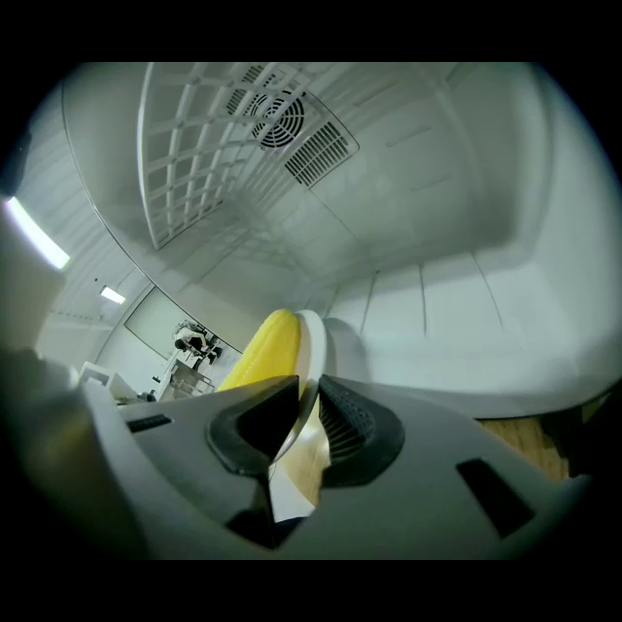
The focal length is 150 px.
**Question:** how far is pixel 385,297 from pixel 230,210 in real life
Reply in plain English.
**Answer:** Roughly 0.309 m.

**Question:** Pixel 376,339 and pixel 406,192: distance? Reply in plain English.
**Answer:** Approximately 0.179 m.

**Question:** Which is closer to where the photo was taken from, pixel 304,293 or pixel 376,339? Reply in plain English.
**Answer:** The closer one is pixel 376,339.

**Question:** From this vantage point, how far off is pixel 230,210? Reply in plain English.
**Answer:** I'd say 0.232 m.

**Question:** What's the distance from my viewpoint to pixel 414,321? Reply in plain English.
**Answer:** I'd estimate 0.123 m.

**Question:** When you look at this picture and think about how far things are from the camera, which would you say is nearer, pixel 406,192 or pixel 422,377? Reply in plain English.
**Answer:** It's pixel 422,377.

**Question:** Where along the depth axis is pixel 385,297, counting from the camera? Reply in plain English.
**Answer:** That's 0.166 m.

